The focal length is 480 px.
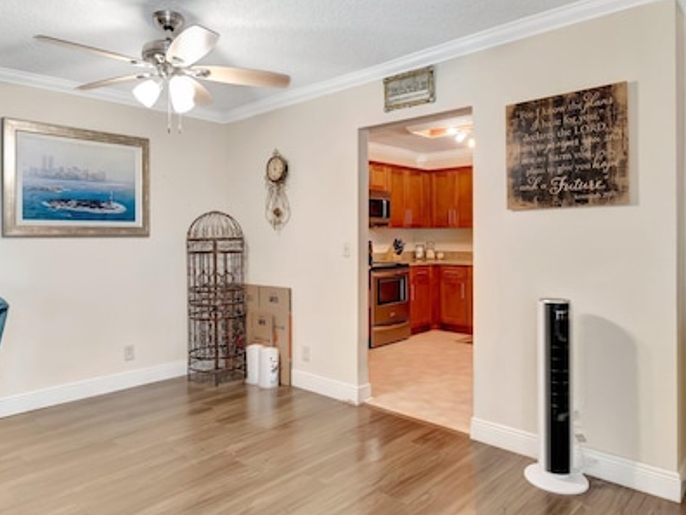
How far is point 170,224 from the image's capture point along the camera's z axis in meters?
4.58

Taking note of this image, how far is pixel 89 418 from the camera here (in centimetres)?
355

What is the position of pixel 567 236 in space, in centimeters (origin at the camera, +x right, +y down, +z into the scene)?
(128, -13, 283)

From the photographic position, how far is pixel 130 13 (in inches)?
104

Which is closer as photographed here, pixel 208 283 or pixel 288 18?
pixel 288 18

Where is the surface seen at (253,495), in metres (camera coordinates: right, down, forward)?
(-0.47, 1.22, 2.54)

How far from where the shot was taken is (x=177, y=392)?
13.6 feet

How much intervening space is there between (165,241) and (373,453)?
276 cm

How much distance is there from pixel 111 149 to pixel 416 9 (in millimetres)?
2856

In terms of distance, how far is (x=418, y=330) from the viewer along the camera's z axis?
680cm

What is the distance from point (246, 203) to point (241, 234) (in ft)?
1.08

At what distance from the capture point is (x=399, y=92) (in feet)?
11.7

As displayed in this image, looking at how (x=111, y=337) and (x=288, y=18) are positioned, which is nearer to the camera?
(x=288, y=18)

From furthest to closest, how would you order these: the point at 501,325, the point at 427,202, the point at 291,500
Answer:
the point at 427,202
the point at 501,325
the point at 291,500

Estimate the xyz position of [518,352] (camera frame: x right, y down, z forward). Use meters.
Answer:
(1.08, 0.58, 3.06)

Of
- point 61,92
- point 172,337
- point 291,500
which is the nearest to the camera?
point 291,500

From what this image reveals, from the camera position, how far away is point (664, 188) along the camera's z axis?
2.51m

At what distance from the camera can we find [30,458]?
2911 mm

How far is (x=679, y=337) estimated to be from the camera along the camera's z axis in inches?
101

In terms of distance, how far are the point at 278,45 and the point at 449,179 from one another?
4506 mm

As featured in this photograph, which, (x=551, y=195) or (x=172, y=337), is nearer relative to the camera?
(x=551, y=195)

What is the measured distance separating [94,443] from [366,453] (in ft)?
5.79

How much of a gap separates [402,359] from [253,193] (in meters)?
2.40
